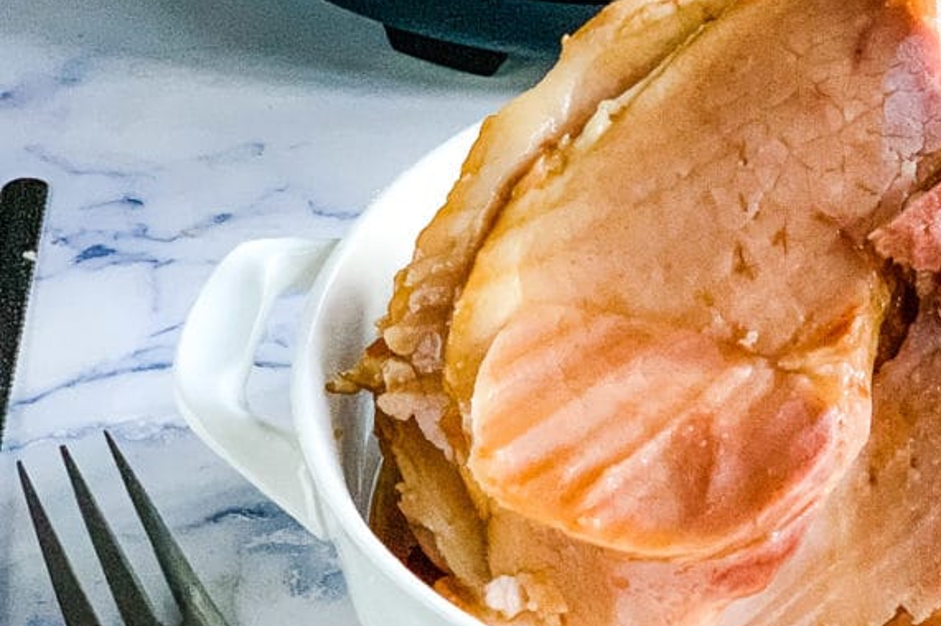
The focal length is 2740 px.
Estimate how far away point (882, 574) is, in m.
0.64
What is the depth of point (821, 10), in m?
0.65
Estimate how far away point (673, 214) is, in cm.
64.3
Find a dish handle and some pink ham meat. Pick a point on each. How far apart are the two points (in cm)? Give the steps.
Dish handle: pixel (233, 359), depth ~ 66.8 cm
Pink ham meat: pixel (709, 279), depth ~ 64.2 cm
Difference in the image plane ~ 11.8 cm
Depth difference = 66.8 - 64.2 = 2.6 cm
Distance = sqrt(difference in the image plane**2 + depth difference**2) = sqrt(11.8**2 + 2.6**2) = 12.1 cm
